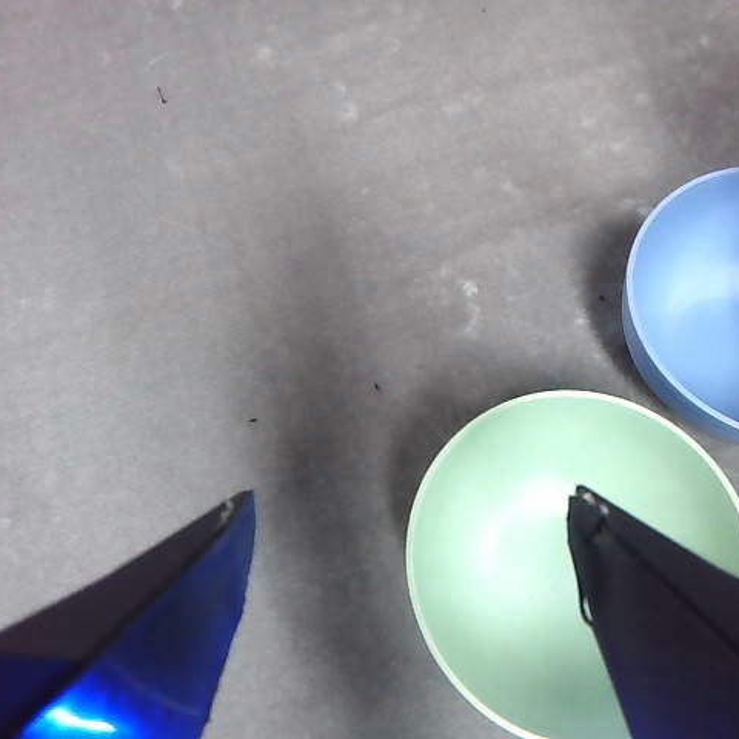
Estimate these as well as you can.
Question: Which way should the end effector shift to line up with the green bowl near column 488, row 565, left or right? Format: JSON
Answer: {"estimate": "right"}

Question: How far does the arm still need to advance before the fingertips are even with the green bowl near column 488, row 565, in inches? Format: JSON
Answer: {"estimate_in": 7.4}

